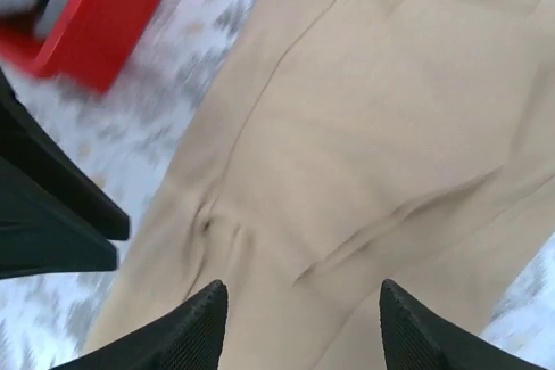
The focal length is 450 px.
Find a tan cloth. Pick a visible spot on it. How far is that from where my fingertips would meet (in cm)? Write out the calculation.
Where the fingertips would meet: at (302, 289), depth ≈ 14.9 cm
Tan cloth: at (403, 124), depth ≈ 32.3 cm
Ahead = object depth - fingertip depth = 32.3 - 14.9 = 17.4 cm
Right of the fingertips ≈ 7.1 cm
Down from the fingertips ≈ -9.6 cm
Straight-line distance = sqrt(ahead^2 + right^2 + down^2) = sqrt(17.4^2 + 7.1^2 + (-9.6)^2) = 21.1 cm
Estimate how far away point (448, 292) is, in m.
0.297
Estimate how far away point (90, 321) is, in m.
0.387
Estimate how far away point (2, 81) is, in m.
0.200
